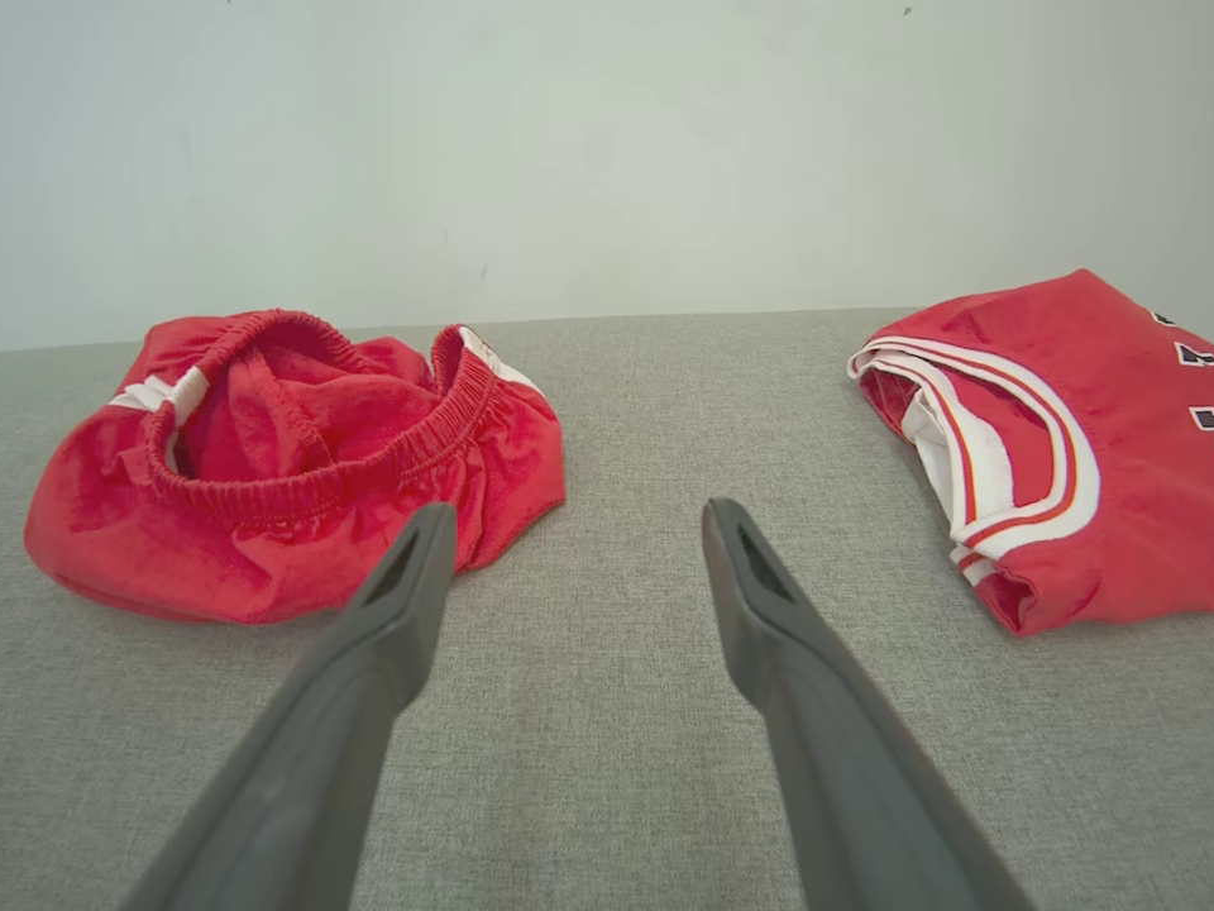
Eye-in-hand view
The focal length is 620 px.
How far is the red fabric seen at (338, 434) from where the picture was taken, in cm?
Roughly 22.3 cm

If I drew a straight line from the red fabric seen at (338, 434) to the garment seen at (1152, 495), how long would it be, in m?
Roughly 0.303 m

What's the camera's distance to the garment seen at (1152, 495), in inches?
Roughly 8.9 in

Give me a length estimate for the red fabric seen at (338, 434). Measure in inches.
Roughly 7.4 in

